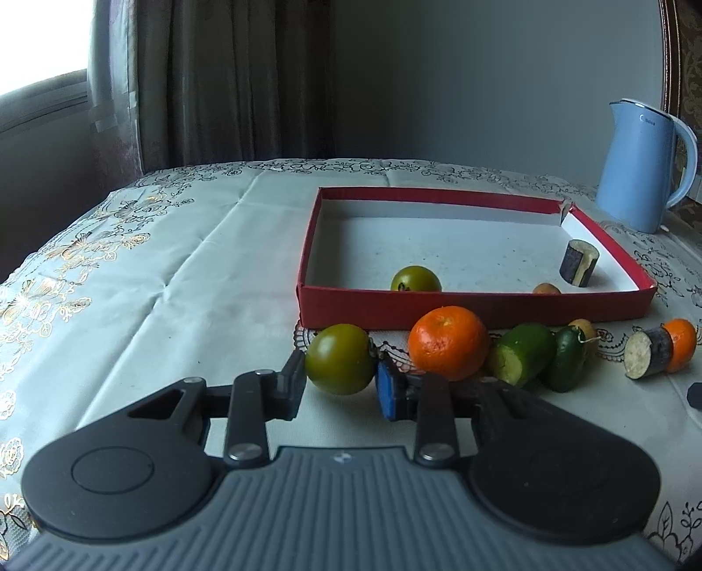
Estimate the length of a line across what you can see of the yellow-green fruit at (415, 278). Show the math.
Real span ≈ 3.0 cm
Opposite edges: (393, 278), (438, 278)
Apparent span = 438 - 393 = 45 px
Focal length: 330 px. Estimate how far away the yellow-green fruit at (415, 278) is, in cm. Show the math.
Distance = focal length · real span / apparent span = 330 · 3.0 / 45 = 22.0 cm
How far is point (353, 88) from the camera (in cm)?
112.7
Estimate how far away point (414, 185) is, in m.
0.461
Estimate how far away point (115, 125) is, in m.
0.540
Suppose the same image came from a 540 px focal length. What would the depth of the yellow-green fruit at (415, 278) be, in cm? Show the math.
Distance = focal length · real span / apparent span = 540 · 3.0 / 45 = 36.0 cm
